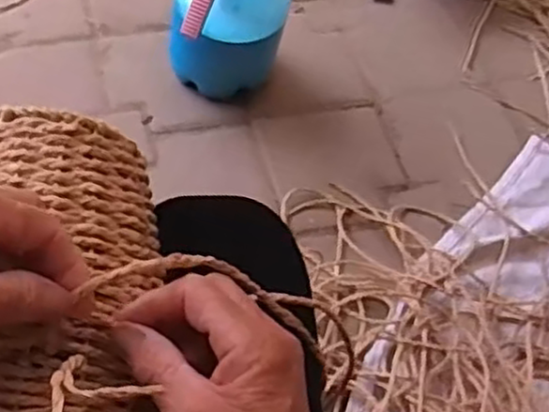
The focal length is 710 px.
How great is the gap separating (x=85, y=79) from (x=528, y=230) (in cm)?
67.1

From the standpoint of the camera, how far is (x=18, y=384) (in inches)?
12.18

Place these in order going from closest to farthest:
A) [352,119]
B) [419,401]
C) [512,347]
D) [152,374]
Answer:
[152,374] → [419,401] → [512,347] → [352,119]

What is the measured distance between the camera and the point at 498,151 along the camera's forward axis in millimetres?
1169

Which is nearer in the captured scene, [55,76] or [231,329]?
[231,329]

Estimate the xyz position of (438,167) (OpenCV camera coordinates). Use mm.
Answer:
(232, -56, 1125)

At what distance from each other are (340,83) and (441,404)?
525mm

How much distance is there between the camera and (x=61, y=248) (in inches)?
11.73

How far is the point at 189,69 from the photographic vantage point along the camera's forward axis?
102.8 cm

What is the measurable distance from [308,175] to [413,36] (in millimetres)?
355

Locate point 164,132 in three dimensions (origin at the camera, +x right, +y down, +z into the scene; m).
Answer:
(-0.163, -0.108, 1.040)

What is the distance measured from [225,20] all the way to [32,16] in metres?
0.369

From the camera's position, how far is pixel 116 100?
1.040 metres

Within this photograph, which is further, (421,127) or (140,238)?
(421,127)

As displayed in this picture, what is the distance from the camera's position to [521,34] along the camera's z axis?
4.282ft

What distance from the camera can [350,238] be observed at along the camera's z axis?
3.368 ft

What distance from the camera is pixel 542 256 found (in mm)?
1091

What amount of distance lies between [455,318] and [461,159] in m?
0.276

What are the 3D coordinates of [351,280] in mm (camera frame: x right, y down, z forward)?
(94, 97, 970)

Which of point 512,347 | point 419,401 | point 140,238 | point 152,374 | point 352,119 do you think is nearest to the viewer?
point 152,374

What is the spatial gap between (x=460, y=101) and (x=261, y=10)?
1.258 ft

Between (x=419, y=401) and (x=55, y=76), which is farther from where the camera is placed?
(x=55, y=76)

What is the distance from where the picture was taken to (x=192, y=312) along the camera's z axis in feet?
1.046
